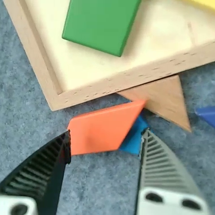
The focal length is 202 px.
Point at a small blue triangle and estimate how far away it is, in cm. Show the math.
Pixel: (134, 139)
Edge pixels: (128, 152), (141, 115)
Size in the image = √((141 - 128)² + (152 - 115)²) = 39 px
Physical size ≈ 2.5 cm
Distance = focal length · physical size / size in the image = 202 · 2.5 / 39 = 12.9 cm
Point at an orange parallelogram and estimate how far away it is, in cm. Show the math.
Pixel: (105, 127)
Edge pixels: (104, 108), (114, 150)
Size in the image = √((114 - 104)² + (150 - 108)²) = 43 px
Physical size ≈ 2.5 cm
Distance = focal length · physical size / size in the image = 202 · 2.5 / 43 = 11.7 cm
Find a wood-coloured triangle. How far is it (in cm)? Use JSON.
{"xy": [163, 96], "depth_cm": 11.2}
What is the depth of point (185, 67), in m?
0.104
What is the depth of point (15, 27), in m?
0.122
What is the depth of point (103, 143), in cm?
12.1
